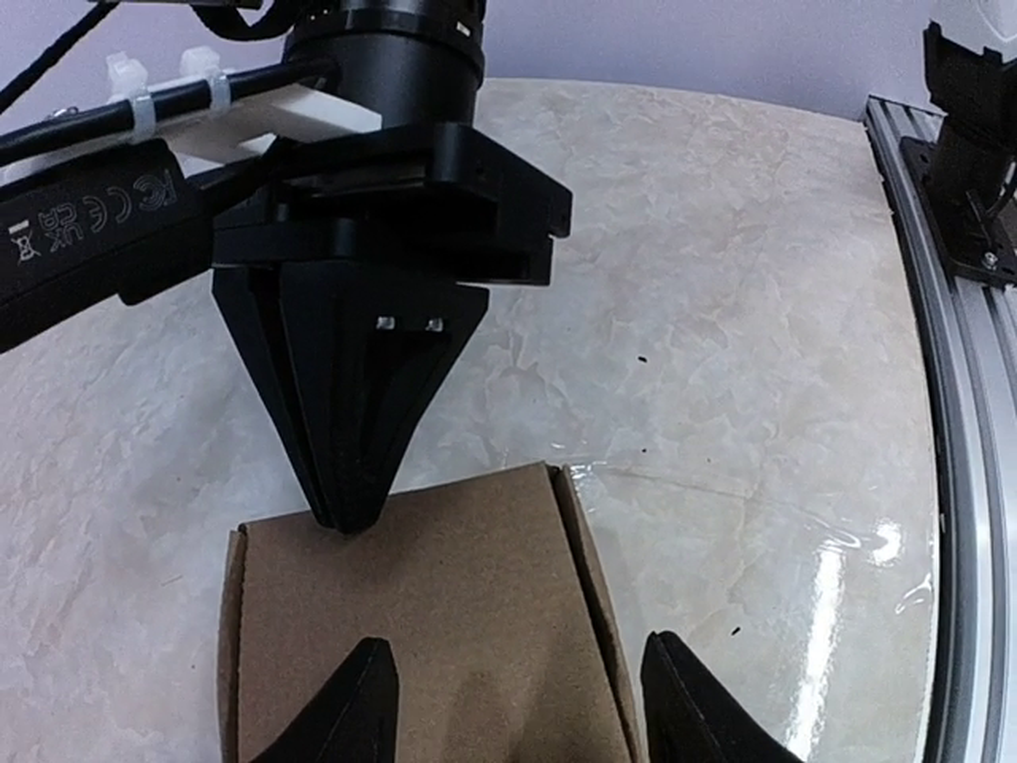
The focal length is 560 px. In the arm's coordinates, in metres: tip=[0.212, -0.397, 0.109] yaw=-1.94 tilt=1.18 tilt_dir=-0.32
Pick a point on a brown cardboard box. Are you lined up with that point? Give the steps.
Brown cardboard box: pixel (474, 573)
Where the gripper would land if lowered vertically: (532, 689)
Offset right in the picture ≈ -0.015 m
Offset up in the picture ≈ 0.033 m
Picture right, in the arm's axes = (cos(yaw), sin(yaw)) = (cos(-1.94), sin(-1.94)) = (-0.361, -0.933)
Picture up, in the arm's axes = (-sin(yaw), cos(yaw)) = (0.933, -0.361)
Move = offset right * picture right + offset up * picture up = -0.015 * (-0.361, -0.933) + 0.033 * (0.933, -0.361) = (0.036, 0.002) m
Target = tip + move = (0.212, -0.397) + (0.036, 0.002) = (0.248, -0.395) m
Distance to move = sqrt(0.036^2 + 0.002^2) = 0.036 m
Lined up (within 0.02 m)? 0.036 >= 0.02, so no
